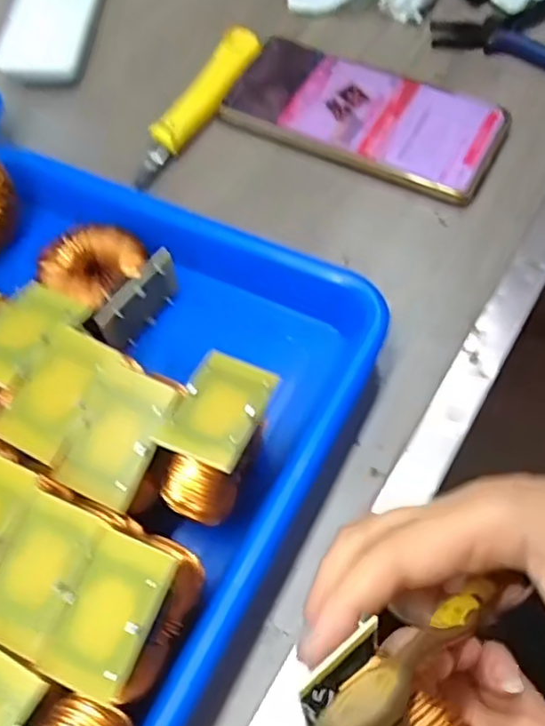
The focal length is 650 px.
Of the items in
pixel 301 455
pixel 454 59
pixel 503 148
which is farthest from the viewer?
pixel 454 59

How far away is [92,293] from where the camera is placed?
312 millimetres

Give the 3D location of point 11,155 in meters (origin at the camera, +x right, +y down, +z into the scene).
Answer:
(-0.139, -0.110, 0.368)

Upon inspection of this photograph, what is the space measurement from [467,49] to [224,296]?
242 millimetres

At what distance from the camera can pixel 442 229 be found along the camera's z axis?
0.365m

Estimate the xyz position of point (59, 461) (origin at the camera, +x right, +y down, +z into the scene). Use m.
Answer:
(-0.080, 0.038, 0.247)

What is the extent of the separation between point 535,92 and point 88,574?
389 millimetres

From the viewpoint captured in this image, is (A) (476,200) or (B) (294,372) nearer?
(B) (294,372)

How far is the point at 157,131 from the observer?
1.292ft

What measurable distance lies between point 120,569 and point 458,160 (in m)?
0.289

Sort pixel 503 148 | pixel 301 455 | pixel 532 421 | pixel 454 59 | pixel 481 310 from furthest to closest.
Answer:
pixel 532 421 > pixel 454 59 > pixel 503 148 > pixel 481 310 > pixel 301 455

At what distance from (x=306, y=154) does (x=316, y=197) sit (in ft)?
0.098

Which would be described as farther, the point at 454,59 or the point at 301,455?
the point at 454,59

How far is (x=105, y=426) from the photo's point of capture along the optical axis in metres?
0.249

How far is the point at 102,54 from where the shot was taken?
0.449 meters

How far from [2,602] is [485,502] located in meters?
0.162

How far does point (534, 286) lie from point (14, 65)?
0.335 metres

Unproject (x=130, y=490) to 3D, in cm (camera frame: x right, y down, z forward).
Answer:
(-5.2, 4.8, 24.0)

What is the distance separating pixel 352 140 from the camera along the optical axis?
0.384 m

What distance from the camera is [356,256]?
0.360 m

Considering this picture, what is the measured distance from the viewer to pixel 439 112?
1.290ft

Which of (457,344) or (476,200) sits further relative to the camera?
(476,200)

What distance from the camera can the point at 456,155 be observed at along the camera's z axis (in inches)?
14.81
